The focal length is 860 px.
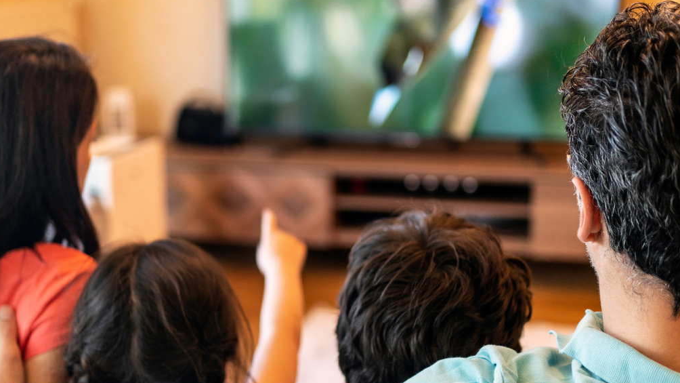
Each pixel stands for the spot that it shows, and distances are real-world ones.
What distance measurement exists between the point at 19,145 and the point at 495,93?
108 inches

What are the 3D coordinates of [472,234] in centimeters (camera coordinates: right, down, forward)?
(16, 5, 105)

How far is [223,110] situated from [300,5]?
0.65m

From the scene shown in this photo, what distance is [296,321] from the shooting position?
4.90 ft

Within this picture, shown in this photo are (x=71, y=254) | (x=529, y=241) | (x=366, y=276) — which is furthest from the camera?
(x=529, y=241)

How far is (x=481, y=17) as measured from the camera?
11.8ft

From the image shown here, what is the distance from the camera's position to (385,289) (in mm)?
1001

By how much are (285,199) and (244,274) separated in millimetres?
375

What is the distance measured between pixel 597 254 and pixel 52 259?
29.6 inches

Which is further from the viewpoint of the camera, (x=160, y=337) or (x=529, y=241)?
(x=529, y=241)

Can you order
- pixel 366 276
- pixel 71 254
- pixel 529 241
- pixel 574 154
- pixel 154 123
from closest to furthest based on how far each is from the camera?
pixel 574 154, pixel 366 276, pixel 71 254, pixel 529 241, pixel 154 123

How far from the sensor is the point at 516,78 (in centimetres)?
361

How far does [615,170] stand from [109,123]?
3472 millimetres

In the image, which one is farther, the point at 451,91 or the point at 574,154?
the point at 451,91

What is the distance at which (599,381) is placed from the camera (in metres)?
0.76

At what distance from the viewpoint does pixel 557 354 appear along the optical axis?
2.71 feet

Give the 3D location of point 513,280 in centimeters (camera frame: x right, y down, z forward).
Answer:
(21, 11, 105)

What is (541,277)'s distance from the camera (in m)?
3.67

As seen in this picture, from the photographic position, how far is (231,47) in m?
3.86

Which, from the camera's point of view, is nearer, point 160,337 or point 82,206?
point 160,337

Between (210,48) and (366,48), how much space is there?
0.86 m

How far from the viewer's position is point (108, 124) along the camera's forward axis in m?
3.94

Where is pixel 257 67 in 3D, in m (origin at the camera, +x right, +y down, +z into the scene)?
(-0.37, -0.55, 3.85)
